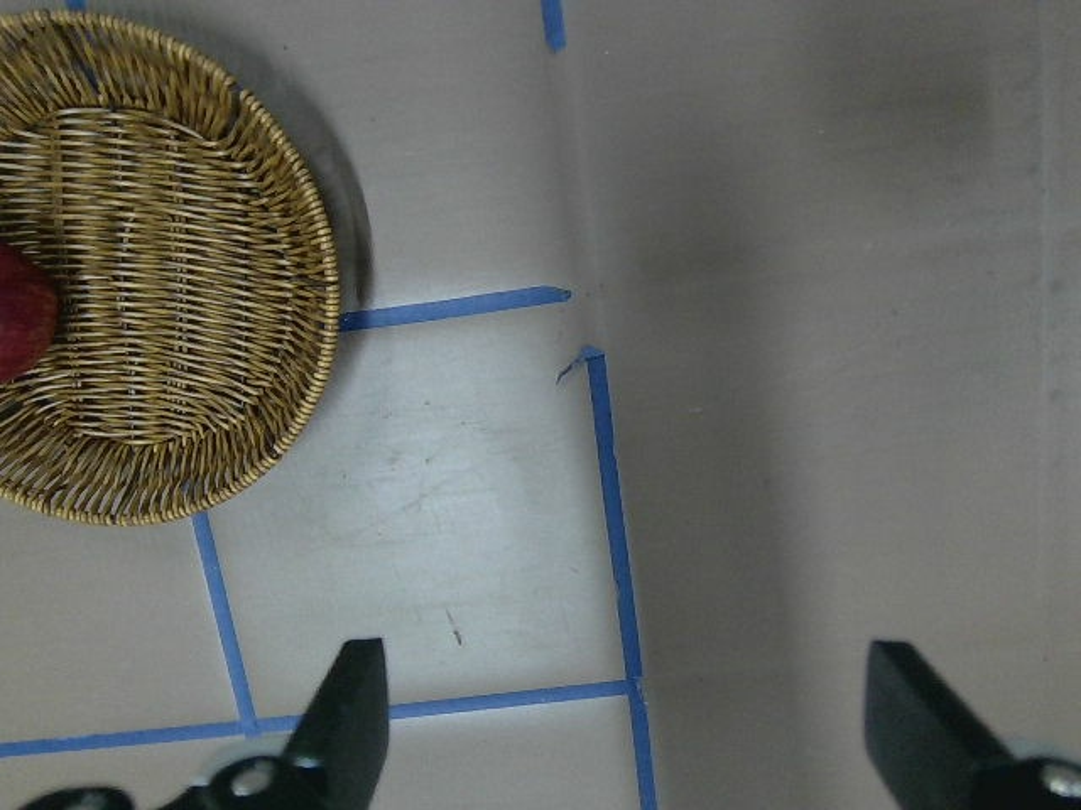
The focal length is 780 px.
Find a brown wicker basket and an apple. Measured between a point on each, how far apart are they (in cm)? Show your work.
Brown wicker basket: at (156, 189), depth ≈ 40.7 cm
Apple: at (27, 294), depth ≈ 38.7 cm
Difference in the image plane ≈ 7.9 cm
Depth difference = 40.7 - 38.7 = 2.0 cm
Straight-line distance = √(difference in the image plane² + depth difference²) = √(7.9² + 2.0²) = 8.1 cm
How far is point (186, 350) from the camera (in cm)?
42.6
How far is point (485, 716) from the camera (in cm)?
47.4
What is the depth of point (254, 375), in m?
0.43
